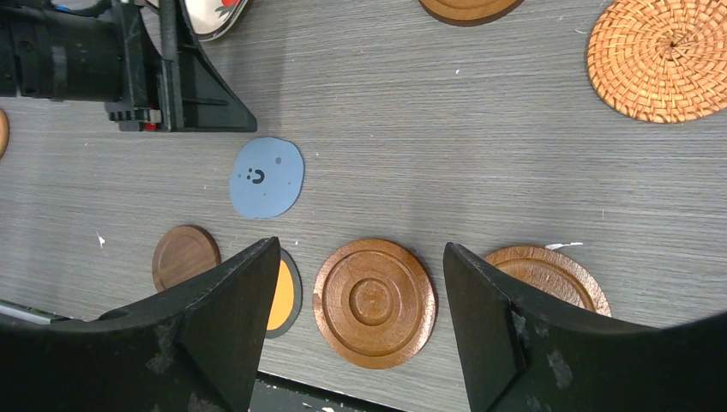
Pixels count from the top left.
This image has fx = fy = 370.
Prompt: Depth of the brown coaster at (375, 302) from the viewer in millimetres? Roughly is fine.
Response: Roughly 321 mm.

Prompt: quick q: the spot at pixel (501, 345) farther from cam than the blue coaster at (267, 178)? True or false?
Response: false

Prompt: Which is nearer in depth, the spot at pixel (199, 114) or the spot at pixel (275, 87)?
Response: Pretty sure it's the spot at pixel (199, 114).

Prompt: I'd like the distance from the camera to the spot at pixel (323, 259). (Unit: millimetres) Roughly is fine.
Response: It's roughly 344 mm from the lens.

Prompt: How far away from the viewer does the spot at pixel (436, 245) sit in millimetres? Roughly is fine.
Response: About 310 mm.

